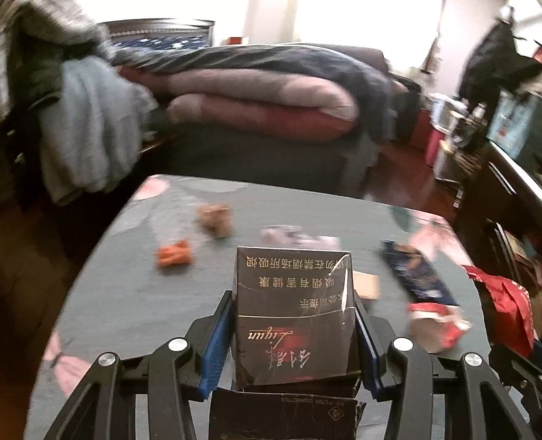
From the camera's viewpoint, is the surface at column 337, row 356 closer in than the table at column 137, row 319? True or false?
True
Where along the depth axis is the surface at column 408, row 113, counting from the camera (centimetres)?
226.7 centimetres
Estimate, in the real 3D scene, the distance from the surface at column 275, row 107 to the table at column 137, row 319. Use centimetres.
55.0 centimetres
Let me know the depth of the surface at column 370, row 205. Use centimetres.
42.3 centimetres
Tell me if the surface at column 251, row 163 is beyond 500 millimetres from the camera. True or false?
True
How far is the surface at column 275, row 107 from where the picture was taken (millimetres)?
585 millimetres
